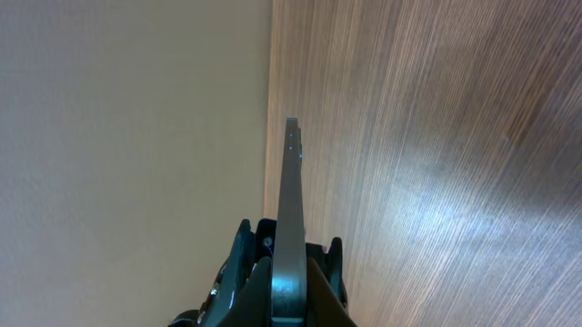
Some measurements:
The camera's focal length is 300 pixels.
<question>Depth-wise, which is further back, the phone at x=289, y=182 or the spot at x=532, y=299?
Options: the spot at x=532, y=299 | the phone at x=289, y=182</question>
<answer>the spot at x=532, y=299</answer>
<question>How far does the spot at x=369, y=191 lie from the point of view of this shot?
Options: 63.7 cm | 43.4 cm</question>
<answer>43.4 cm</answer>
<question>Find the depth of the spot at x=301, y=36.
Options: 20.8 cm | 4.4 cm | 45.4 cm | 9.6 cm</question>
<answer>45.4 cm</answer>
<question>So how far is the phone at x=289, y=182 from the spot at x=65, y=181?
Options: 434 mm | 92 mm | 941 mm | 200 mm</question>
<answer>434 mm</answer>
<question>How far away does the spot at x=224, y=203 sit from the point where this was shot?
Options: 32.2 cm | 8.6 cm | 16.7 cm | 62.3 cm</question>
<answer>62.3 cm</answer>
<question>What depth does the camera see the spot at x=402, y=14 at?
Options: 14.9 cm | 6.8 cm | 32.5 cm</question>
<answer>32.5 cm</answer>
